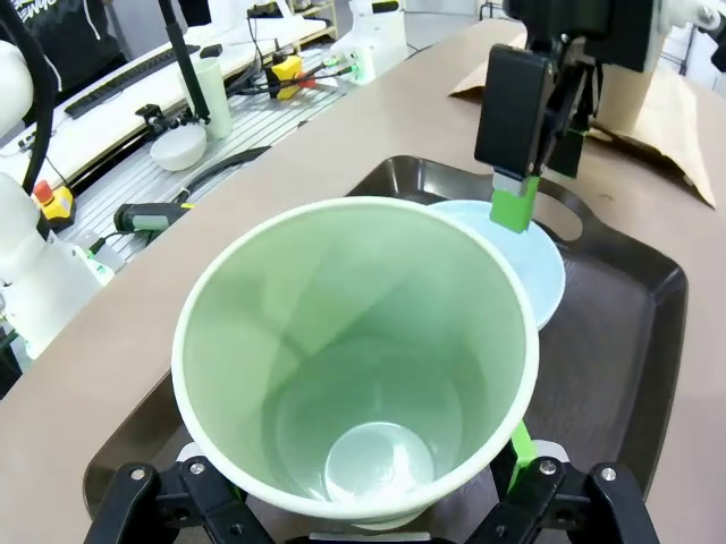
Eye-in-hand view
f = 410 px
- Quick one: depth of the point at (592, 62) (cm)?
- around 18.7 cm
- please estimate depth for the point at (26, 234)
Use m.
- around 0.357 m
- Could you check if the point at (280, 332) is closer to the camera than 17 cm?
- yes
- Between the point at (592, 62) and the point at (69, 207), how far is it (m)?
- around 0.846 m
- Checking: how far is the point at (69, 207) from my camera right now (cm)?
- around 64.6 cm
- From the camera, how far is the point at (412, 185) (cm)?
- around 37.6 cm
